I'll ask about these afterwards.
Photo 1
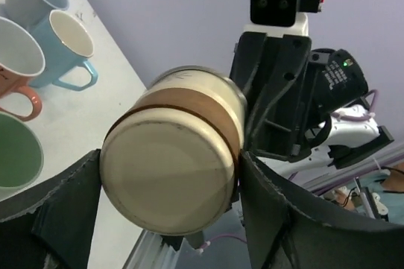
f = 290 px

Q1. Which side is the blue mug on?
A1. Left

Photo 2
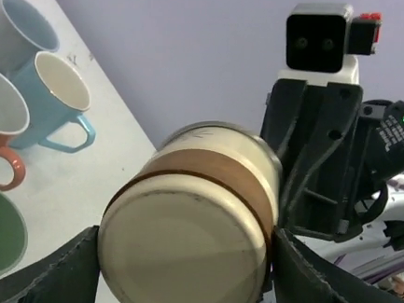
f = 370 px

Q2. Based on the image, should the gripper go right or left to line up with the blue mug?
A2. Left

